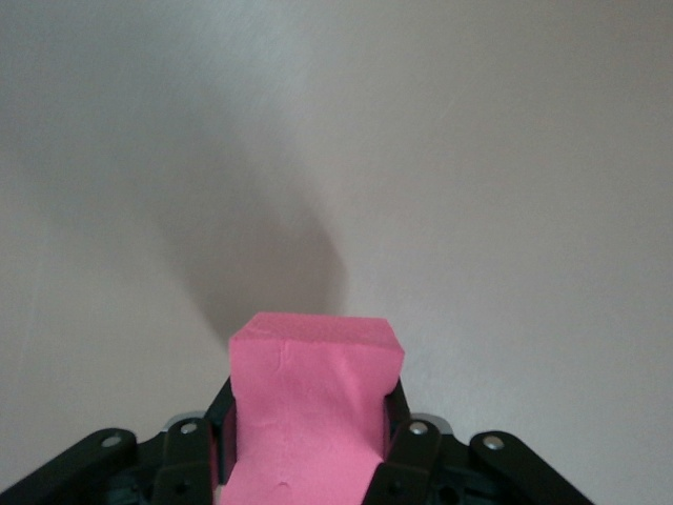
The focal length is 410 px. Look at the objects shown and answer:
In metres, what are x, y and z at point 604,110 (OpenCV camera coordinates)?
(0.157, -0.087, 0.241)

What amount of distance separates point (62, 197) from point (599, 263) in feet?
1.03

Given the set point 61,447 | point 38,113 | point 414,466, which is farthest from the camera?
point 61,447

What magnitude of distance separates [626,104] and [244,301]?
10.01 inches

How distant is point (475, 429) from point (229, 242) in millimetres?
190

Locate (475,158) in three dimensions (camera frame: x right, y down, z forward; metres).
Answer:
(0.079, -0.058, 0.237)

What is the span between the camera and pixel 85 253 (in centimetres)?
22.3

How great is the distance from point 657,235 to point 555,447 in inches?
5.88

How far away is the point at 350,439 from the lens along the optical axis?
13.8cm

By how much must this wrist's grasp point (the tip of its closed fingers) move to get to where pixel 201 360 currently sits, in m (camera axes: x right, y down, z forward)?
(-0.070, -0.002, 0.071)

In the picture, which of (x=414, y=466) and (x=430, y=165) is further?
(x=430, y=165)

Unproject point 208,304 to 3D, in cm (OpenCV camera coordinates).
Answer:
(-7.5, 2.7, 23.3)

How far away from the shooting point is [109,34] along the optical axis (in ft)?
0.70

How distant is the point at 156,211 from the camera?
224mm

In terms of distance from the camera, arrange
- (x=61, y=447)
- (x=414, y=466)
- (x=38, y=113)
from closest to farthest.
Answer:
(x=414, y=466) → (x=38, y=113) → (x=61, y=447)

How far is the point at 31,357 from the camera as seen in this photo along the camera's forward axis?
0.23 meters

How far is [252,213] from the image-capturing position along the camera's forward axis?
0.752 feet

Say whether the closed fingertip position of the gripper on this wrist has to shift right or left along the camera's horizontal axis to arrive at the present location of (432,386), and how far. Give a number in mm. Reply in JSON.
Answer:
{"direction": "right", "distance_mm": 67}

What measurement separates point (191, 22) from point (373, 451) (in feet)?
0.74

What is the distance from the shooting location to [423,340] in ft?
0.81

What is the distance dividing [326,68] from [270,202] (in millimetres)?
80

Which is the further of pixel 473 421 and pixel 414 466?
pixel 473 421

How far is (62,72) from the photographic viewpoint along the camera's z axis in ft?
0.70

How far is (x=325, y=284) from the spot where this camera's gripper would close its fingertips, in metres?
0.09

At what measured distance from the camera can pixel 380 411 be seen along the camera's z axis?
0.451ft

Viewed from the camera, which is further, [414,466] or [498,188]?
[498,188]

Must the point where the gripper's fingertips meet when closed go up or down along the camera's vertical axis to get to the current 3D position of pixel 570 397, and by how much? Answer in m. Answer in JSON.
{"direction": "down", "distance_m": 0.027}
